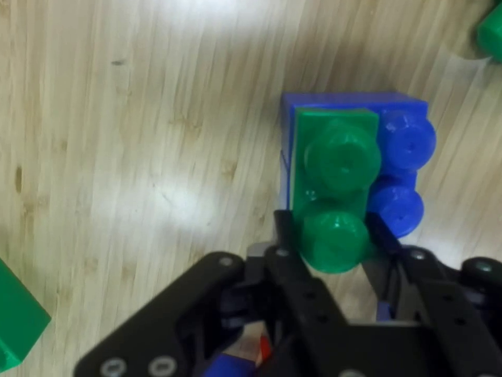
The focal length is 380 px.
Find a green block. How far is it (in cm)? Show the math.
Pixel: (335, 166)
Opposite edges: (332, 273), (337, 110)
Apparent size = sqrt((337 - 332)**2 + (273 - 110)**2) = 163 px
Actual size ~ 6.3 cm
Depth = focal length * actual size / apparent size = 380 * 6.3 / 163 = 14.7 cm
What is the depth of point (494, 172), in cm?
22.6
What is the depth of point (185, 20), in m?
0.193
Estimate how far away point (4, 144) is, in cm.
21.3
